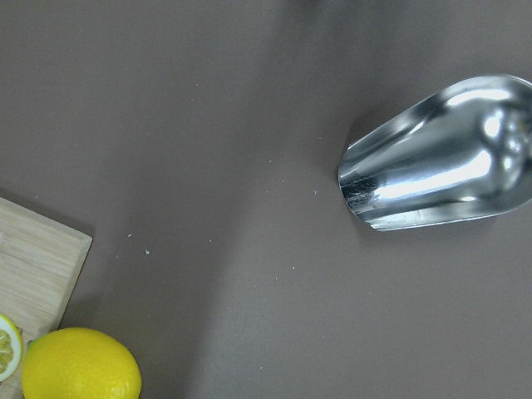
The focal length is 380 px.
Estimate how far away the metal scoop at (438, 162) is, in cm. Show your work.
Actual size: about 9.6 cm
Endpoints: (429, 96), (448, 222)
Size in pixels = sqrt((448 - 429)^2 + (222 - 96)^2) = 127 px
Depth = focal length * actual size / size in pixels = 380 * 9.6 / 127 = 28.7 cm
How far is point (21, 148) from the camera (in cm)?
30.8
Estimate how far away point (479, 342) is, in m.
0.311
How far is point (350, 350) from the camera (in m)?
0.314
